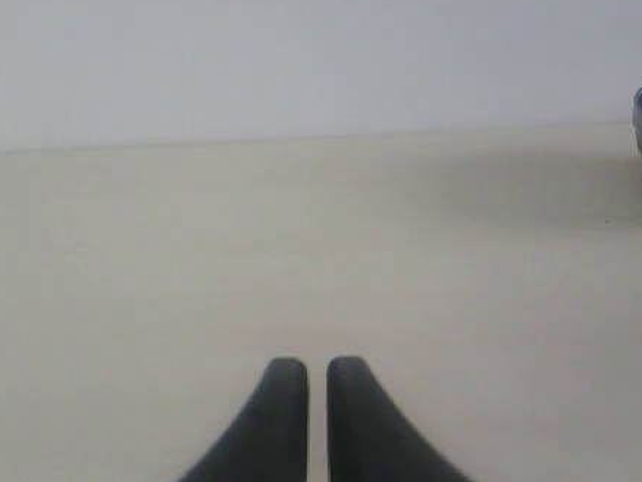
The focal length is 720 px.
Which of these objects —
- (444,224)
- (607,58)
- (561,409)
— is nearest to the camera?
(561,409)

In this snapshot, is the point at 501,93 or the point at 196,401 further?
the point at 501,93

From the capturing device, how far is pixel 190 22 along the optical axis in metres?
0.62

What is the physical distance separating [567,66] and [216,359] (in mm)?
408

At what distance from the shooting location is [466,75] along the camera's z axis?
2.083ft

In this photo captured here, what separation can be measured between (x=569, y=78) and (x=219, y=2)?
30.7 centimetres

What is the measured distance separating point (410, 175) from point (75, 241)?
0.883 ft

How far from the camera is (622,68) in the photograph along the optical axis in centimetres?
62.3

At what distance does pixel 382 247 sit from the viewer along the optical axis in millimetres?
503

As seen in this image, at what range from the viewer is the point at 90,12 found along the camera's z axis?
2.039 ft

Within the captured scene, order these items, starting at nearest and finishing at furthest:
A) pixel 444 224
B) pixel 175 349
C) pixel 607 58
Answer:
pixel 175 349, pixel 444 224, pixel 607 58

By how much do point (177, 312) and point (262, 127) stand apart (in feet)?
0.87

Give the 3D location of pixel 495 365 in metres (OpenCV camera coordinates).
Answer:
(0.095, 0.067, 0.392)

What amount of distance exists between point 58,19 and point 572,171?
45.0cm

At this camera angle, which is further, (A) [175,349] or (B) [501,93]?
(B) [501,93]

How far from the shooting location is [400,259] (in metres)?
0.49

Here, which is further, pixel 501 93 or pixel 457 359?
pixel 501 93

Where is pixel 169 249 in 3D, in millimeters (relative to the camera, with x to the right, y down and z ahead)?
(-109, 6, 521)

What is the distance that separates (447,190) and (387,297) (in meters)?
0.15

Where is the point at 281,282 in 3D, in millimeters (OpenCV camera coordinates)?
(-26, 28, 475)

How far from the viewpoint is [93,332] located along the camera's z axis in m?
0.44

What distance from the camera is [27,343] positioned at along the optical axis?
43.8 centimetres

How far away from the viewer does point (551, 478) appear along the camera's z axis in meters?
0.33
